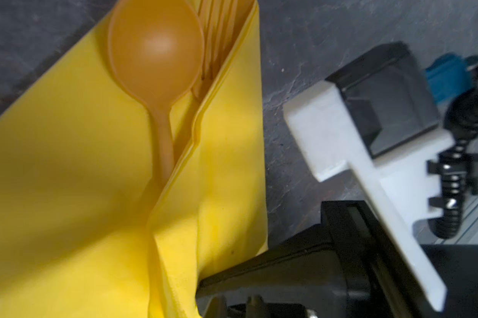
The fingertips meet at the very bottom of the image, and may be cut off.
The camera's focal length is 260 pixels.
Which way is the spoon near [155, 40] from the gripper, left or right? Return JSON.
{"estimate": "left"}
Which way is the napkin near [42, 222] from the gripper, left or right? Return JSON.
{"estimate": "left"}
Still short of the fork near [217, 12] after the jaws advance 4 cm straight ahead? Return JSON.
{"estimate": true}
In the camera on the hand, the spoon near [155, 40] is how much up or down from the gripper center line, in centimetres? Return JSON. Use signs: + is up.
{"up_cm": 8.4}
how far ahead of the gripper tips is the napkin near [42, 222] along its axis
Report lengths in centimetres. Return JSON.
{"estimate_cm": 2.3}
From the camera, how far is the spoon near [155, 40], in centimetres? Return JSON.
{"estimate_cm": 10.4}
